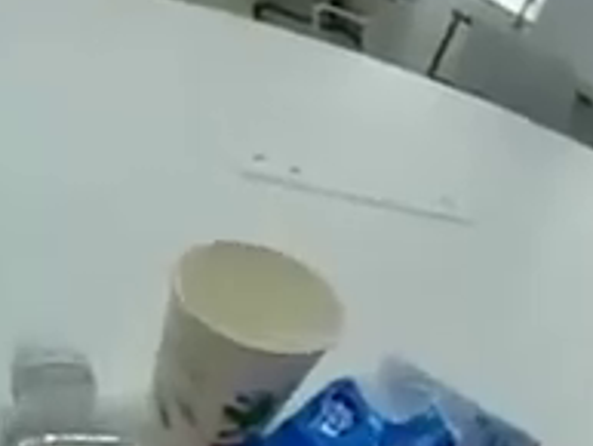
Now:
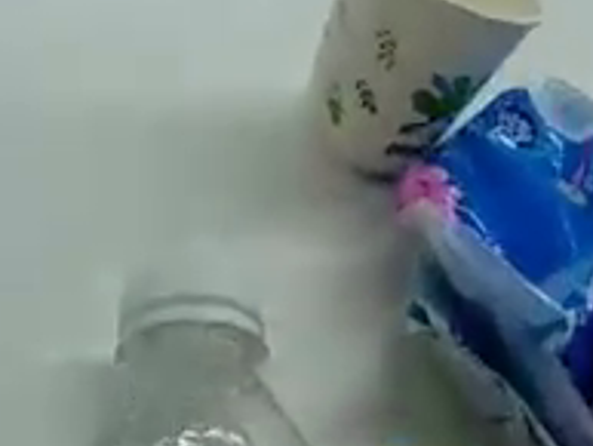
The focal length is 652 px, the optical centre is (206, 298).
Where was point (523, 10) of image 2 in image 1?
[322, 331]
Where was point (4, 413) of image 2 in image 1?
out of view
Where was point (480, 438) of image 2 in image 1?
out of view
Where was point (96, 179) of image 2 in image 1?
out of view
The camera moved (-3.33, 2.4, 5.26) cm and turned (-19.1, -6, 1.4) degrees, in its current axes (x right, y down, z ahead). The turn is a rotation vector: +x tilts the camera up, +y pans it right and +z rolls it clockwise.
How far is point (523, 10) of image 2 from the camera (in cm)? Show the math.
Match in image 1: (322, 331)
Lens distortion: too large to triangulate
Depth ≈ 18.5 cm
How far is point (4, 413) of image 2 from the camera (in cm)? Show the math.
Match in image 1: out of view, so can't triangulate
Depth ≈ 15.6 cm
